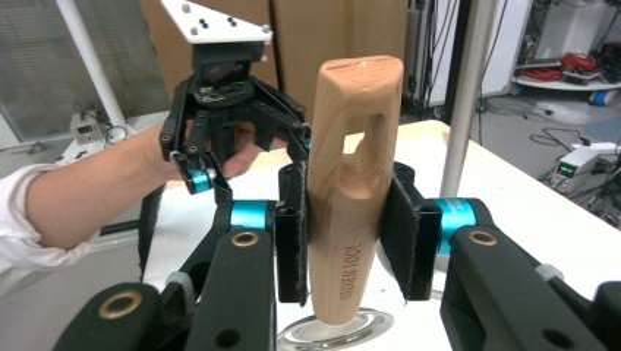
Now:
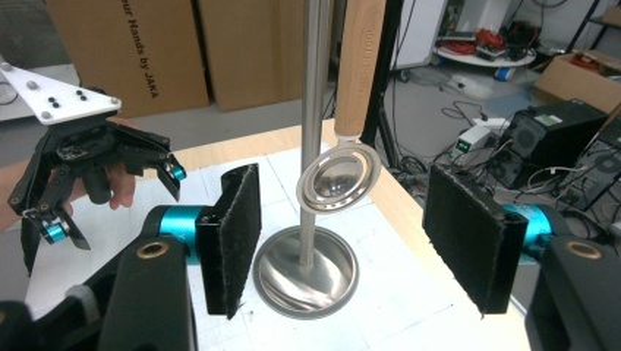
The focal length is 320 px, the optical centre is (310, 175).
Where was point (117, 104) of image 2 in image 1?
[267, 34]
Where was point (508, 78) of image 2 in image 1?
[608, 102]
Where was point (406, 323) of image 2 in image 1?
hidden
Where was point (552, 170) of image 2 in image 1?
out of view
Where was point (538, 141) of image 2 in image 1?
out of view
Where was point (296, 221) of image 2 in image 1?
hidden
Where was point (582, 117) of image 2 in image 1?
out of view
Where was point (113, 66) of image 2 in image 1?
hidden
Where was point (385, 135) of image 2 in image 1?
hidden
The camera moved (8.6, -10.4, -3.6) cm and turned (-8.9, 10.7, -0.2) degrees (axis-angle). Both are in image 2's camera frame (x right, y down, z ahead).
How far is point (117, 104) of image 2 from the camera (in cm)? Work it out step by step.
Match in image 1: (267, 34)
Lens distortion: small
Without the rotation = (267, 34) rotated by (8.9, -10.7, 0.2) degrees = (197, -39)
Shift in y = -39 - 104 = -143 px
Pixels from centre = -39 - 175 = -214 px
Depth = (focal length * move down - pixels from centre * move ahead) / shift = (320 * (-10.4) - (-214) * (-3.6)) / (-143) = (-3328 - 770.4) / (-143) = -4098.4 / (-143) = 28.7 cm
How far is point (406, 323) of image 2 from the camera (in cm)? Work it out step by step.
Match in image 1: hidden, so can't triangulate
Depth by eye ~ 39.5 cm
